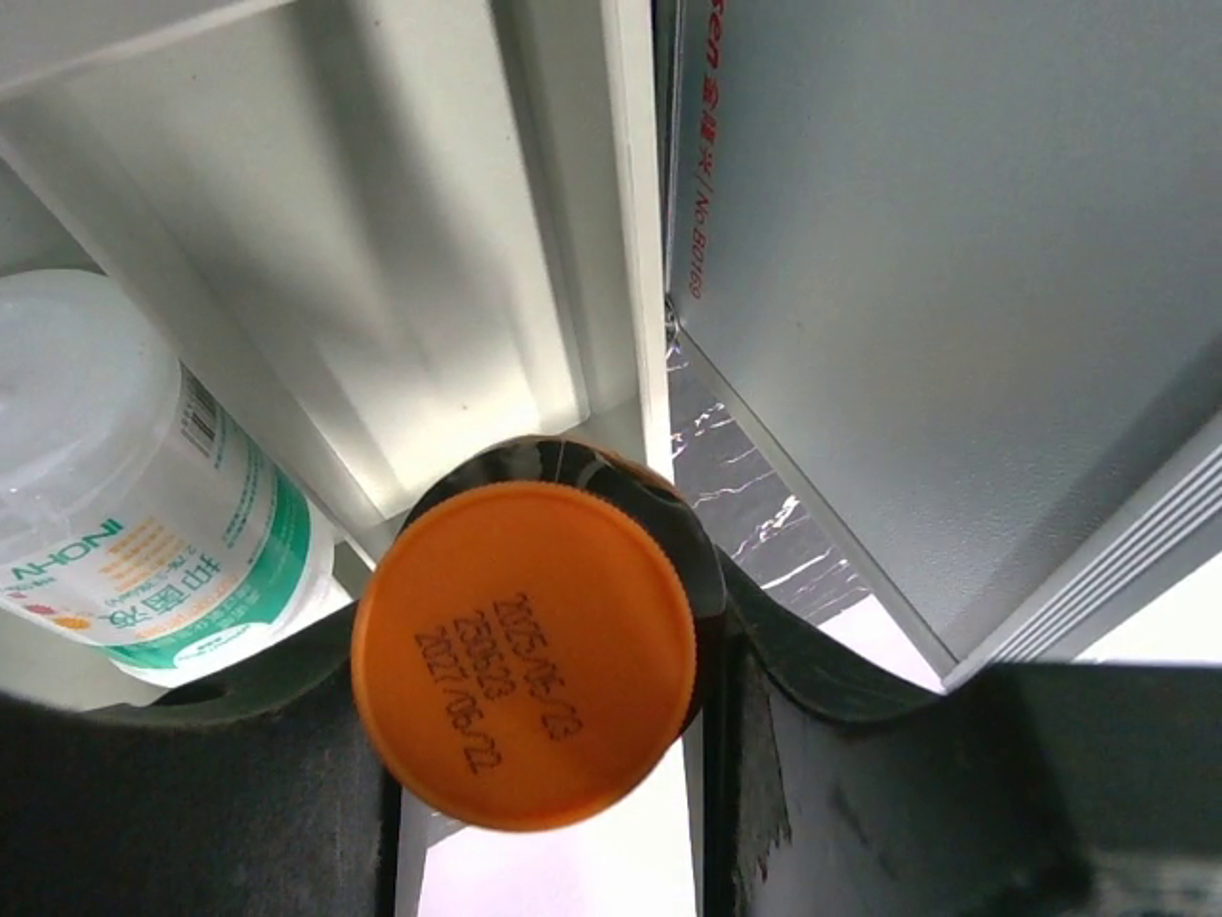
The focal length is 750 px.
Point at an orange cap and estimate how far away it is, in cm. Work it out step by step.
Position in the image: (524, 639)
Edges: (524, 482), (524, 830)
Size in pixels = 830 - 482 = 348 px
Actual size: about 3.0 cm
Depth = focal length * actual size / size in pixels = 750 * 3.0 / 348 = 6.5 cm
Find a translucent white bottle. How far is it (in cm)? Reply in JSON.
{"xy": [159, 543], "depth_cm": 10.7}
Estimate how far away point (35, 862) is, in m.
0.038
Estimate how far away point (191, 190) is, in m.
0.116
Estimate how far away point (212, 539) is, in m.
0.115
